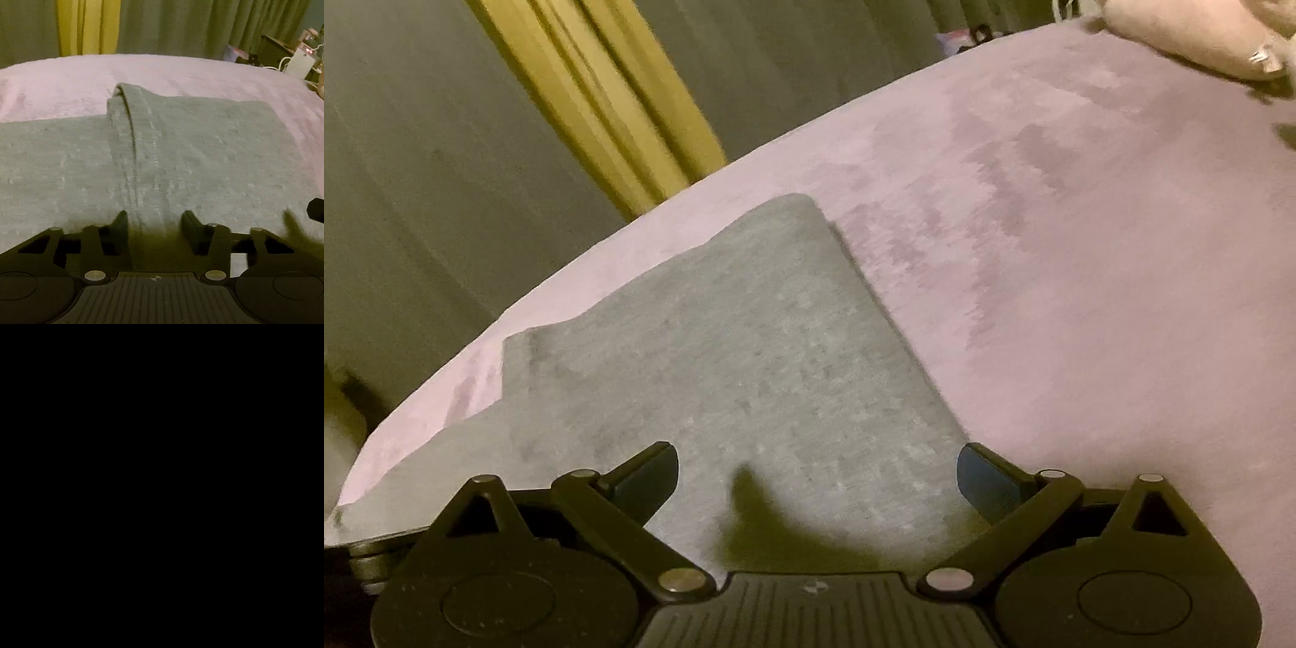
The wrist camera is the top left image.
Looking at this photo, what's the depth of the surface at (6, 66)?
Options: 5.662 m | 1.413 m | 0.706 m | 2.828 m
0.706 m
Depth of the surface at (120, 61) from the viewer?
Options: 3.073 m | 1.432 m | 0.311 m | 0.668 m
0.311 m
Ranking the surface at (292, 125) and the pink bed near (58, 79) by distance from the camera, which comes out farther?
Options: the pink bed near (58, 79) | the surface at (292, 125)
the surface at (292, 125)
